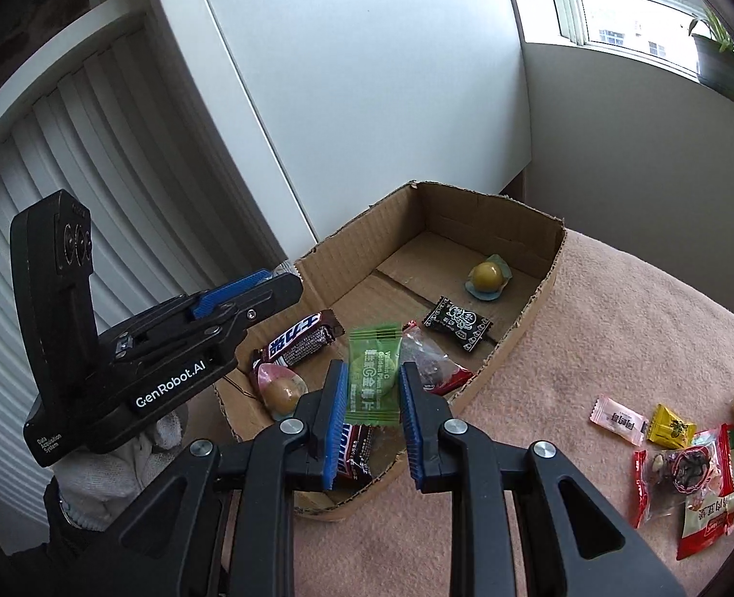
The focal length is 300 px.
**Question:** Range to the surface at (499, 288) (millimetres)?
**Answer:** About 223 millimetres.

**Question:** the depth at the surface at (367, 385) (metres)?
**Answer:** Close to 0.124 metres.

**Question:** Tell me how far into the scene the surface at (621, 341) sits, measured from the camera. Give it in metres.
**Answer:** I'd say 0.169 metres.

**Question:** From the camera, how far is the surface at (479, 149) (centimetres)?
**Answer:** Maybe 45.3 centimetres.

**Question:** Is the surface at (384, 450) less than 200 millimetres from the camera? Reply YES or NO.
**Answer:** YES.

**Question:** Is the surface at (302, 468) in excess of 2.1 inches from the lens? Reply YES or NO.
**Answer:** YES.

